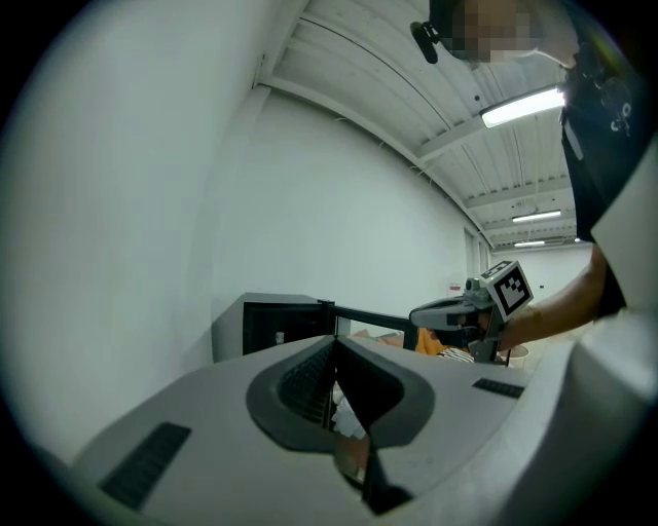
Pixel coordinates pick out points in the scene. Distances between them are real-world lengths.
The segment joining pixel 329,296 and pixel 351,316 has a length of 53.1 centimetres.
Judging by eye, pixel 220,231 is 77.7 centimetres from the camera.
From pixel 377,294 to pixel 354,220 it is 69.1 centimetres.
